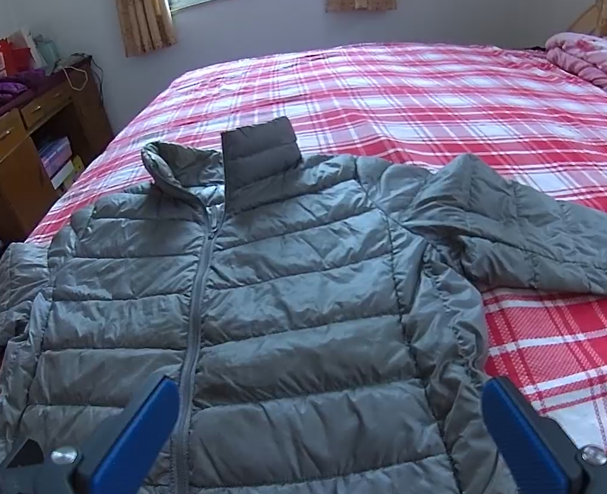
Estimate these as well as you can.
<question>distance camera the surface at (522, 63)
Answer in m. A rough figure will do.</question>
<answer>0.94m</answer>
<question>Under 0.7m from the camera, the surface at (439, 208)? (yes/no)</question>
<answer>Yes</answer>
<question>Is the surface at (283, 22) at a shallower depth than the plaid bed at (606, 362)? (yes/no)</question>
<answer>No</answer>
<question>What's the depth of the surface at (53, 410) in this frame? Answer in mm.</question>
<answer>210mm</answer>
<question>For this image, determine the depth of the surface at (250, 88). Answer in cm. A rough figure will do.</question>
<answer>88cm</answer>
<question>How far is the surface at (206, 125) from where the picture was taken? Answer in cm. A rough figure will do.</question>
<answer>69cm</answer>
